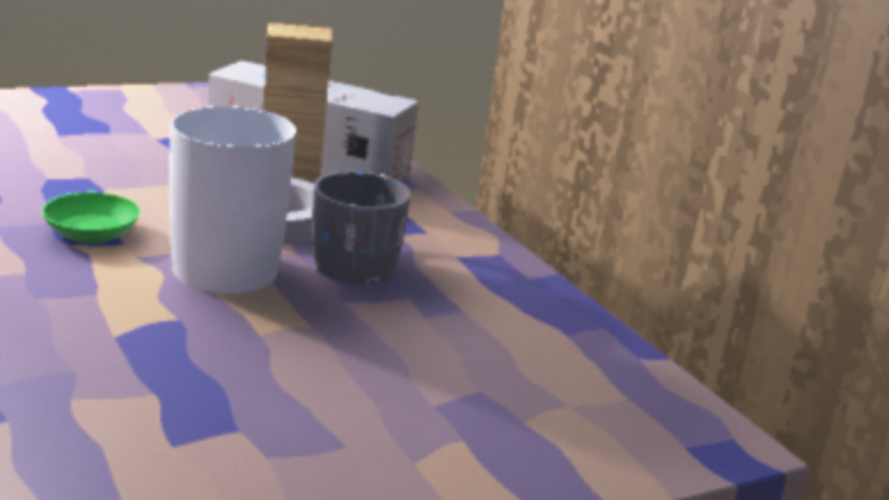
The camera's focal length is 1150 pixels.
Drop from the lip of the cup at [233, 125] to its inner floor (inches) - 4.8 inches
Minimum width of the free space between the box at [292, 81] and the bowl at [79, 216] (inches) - 5.7 inches
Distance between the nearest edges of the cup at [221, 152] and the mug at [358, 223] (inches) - 0.9 inches
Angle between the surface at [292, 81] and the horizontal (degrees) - 90 deg
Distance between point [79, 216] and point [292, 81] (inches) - 9.3 inches
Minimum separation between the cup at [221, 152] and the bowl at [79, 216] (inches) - 1.8 inches
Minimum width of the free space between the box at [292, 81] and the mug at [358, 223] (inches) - 4.2 inches
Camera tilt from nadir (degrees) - 66 deg
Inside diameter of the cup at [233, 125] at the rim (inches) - 3.8 inches
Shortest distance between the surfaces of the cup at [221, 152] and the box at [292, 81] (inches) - 5.2 inches
